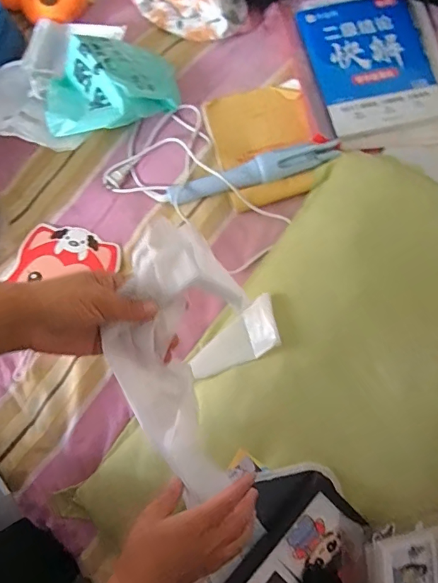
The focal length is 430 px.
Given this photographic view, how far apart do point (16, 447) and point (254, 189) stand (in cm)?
52.0

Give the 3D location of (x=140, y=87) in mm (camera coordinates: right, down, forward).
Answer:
(-120, -310, 659)

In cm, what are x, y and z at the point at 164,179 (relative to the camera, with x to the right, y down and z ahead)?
(-9.2, -19.1, 73.4)

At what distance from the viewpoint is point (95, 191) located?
0.702m

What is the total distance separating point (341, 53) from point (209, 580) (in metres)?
0.837

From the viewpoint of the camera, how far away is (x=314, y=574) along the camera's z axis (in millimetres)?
480

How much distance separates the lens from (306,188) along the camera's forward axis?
0.696 m

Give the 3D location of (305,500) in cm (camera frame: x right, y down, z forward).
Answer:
(10.0, 24.1, 49.0)

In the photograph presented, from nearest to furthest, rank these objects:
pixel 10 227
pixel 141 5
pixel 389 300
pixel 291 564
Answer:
pixel 291 564
pixel 389 300
pixel 10 227
pixel 141 5

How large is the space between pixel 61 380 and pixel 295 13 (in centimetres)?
75.9

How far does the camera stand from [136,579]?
362mm

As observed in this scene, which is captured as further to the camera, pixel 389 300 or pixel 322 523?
pixel 389 300

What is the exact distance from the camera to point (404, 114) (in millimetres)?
748

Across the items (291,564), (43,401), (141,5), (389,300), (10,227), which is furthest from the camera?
(141,5)

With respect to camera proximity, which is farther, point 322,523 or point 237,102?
point 237,102

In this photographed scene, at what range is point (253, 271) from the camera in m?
0.676

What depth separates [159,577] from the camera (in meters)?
0.364

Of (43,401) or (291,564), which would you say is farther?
(43,401)

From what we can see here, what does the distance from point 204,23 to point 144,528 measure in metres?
0.770

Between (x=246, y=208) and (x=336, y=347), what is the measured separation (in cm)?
26.8

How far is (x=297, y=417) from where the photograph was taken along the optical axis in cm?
53.6

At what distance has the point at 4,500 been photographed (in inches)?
45.44

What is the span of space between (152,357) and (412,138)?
623 millimetres
